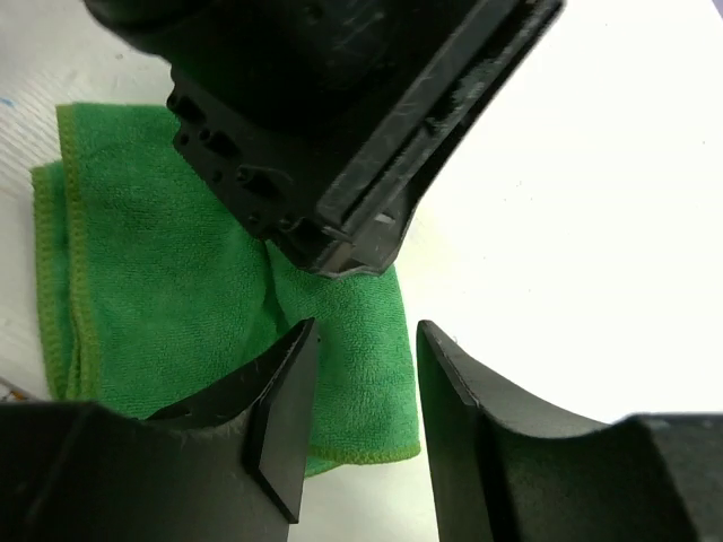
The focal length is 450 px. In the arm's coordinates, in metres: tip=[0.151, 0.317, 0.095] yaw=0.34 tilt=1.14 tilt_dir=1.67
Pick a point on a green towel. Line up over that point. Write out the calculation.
Green towel: pixel (159, 296)
Spot straight below the gripper: (327, 337)
Offset right in the picture ~ -0.061 m
Offset up in the picture ~ 0.016 m
Picture right, in the arm's axes = (cos(yaw), sin(yaw)) = (cos(0.34), sin(0.34)) = (0.943, 0.333)
Picture up, in the arm's axes = (-sin(yaw), cos(yaw)) = (-0.333, 0.943)
Move = offset right * picture right + offset up * picture up = -0.061 * (0.943, 0.333) + 0.016 * (-0.333, 0.943) = (-0.063, -0.005) m
New position = tip + move = (0.151, 0.317) + (-0.063, -0.005) = (0.088, 0.312) m
Distance to move = sqrt((-0.063)**2 + (-0.005)**2) = 0.063 m
Lined up to begin with (within 0.02 m)? 0.063 >= 0.02, so no
